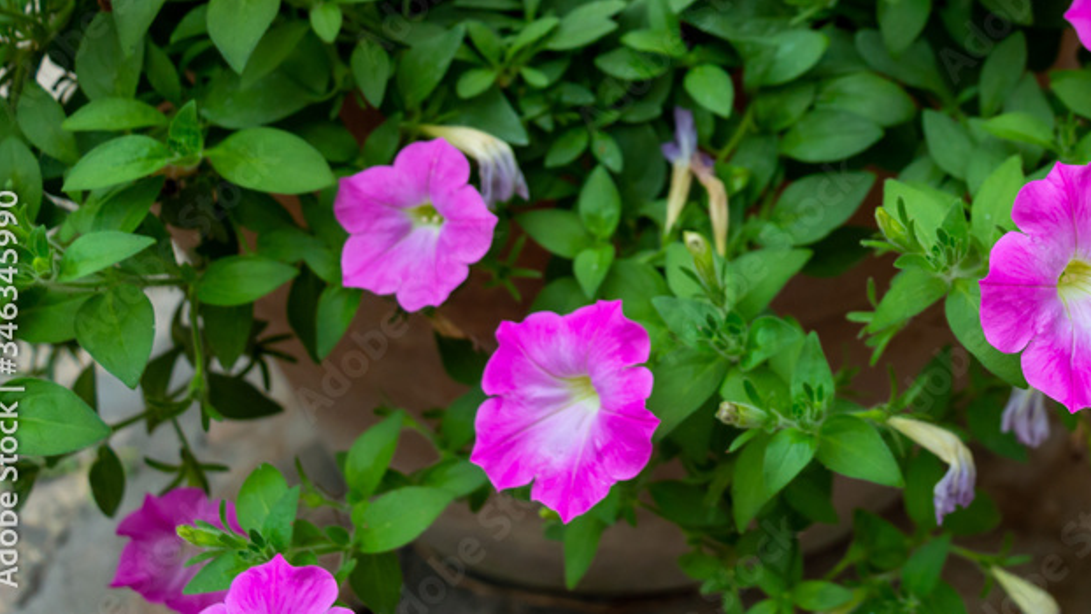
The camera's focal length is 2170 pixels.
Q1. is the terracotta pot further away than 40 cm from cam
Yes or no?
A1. Yes.

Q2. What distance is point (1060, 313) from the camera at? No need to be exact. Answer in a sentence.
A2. In this image, the depth of point (1060, 313) is roughly 52 cm.

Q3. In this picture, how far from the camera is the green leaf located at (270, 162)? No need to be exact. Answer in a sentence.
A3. Seen from the camera, the green leaf located at (270, 162) lies at a depth of 58 cm.

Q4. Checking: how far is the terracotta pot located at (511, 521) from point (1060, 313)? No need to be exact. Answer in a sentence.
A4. The straight-line distance between the terracotta pot located at (511, 521) and point (1060, 313) is 30 cm.

